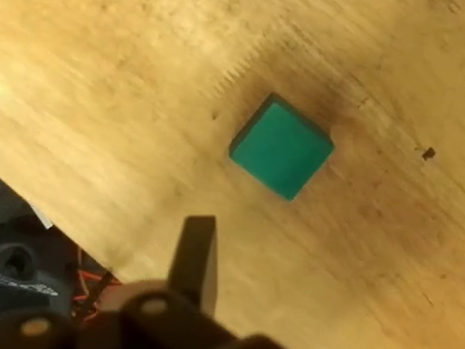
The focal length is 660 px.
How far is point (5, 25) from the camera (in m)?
0.293
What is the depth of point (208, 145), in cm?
30.7
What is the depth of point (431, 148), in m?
0.310
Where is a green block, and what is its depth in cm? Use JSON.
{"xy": [282, 150], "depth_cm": 28.3}
